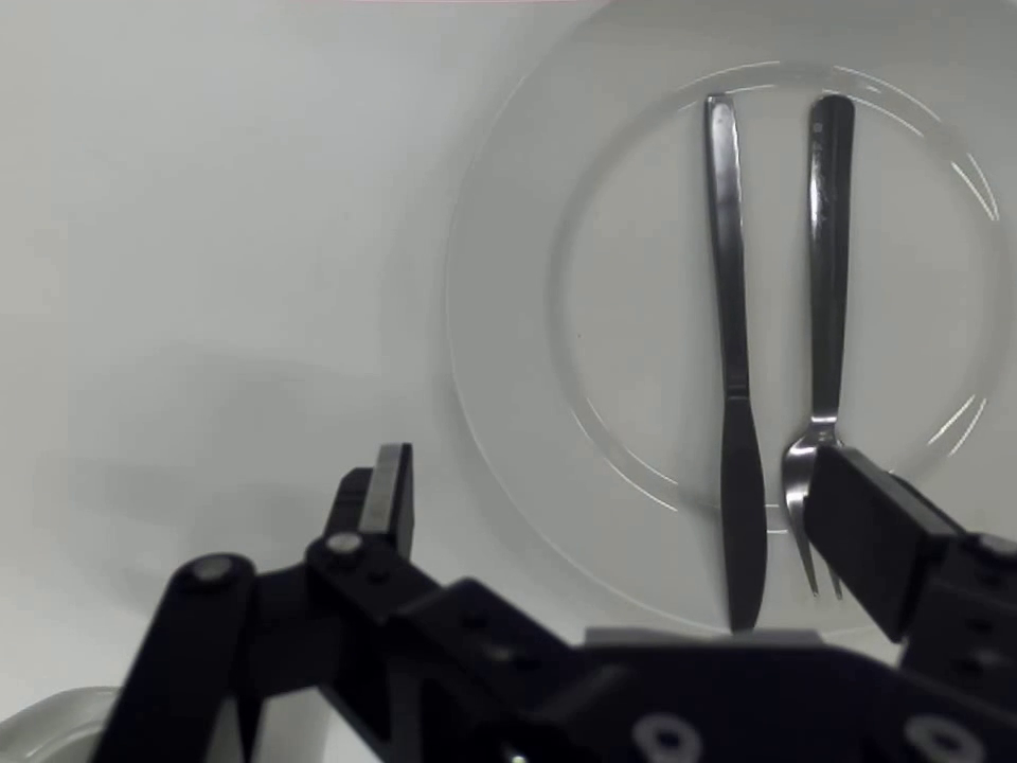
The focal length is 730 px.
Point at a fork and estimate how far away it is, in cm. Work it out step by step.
Location: (835, 109)
Endpoints: (802, 563), (841, 96)
Apparent size = √((841 - 802)² + (563 - 96)²) = 469 px
Actual size ≈ 17.9 cm
Distance = focal length × actual size / apparent size = 730 × 17.9 / 469 = 27.9 cm
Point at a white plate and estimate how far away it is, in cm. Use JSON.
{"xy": [999, 208], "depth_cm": 27.7}
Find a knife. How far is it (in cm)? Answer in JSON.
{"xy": [741, 459], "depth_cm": 27.6}
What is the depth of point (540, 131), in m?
0.273
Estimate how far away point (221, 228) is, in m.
0.299
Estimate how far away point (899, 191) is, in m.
0.279
